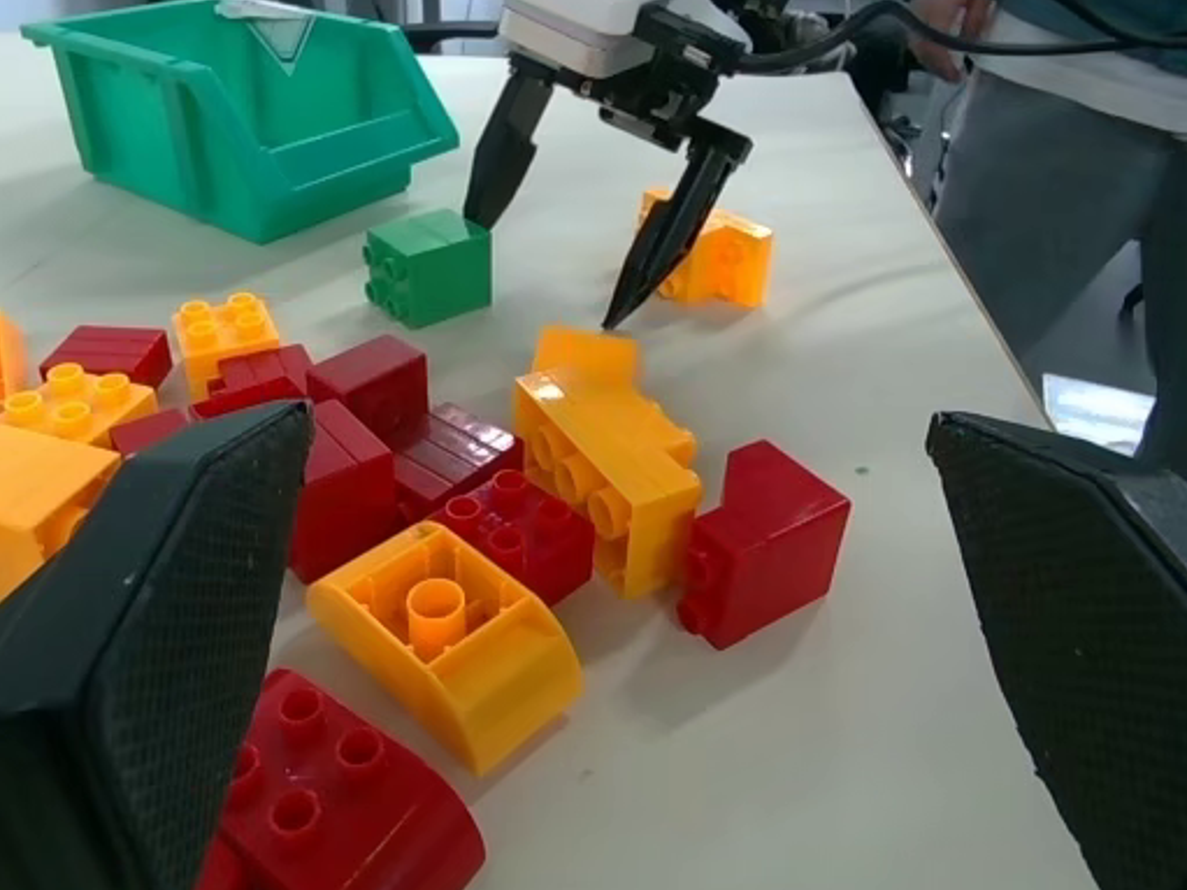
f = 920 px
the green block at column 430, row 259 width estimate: 0.05 m
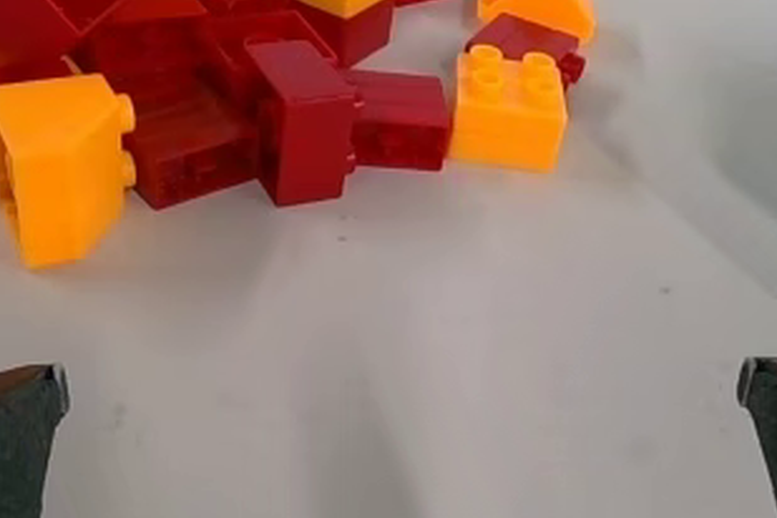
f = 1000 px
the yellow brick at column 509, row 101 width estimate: 0.03 m
